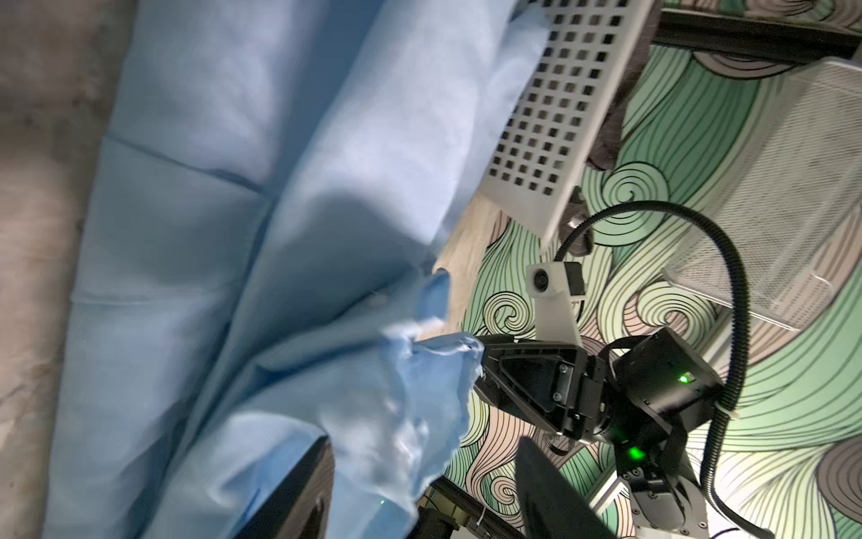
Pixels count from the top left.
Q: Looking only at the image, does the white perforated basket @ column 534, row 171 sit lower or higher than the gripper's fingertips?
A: Higher.
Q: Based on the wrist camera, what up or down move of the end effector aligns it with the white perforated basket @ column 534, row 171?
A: Up by 0.047 m.
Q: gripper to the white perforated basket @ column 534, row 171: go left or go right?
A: Right.
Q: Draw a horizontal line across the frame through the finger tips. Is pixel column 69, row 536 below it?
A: Yes.
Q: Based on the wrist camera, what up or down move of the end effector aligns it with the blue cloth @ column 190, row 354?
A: Up by 0.021 m.
